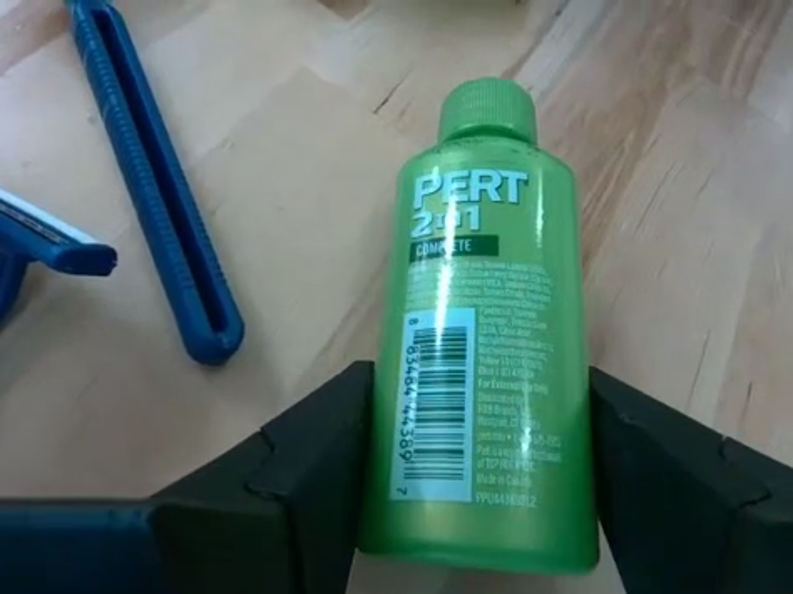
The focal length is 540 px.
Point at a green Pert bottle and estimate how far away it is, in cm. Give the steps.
Location: (480, 318)
Edge pixels: (384, 313), (582, 332)
Size in the image = √((582 − 384)² + (332 − 313)²) = 199 px
True size ≈ 3.4 cm
Distance from the camera = focal length × true size / size in the image = 540 × 3.4 / 199 = 9.2 cm
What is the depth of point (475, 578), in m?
0.10
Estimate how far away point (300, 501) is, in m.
0.06
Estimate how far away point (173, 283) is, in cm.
9.2
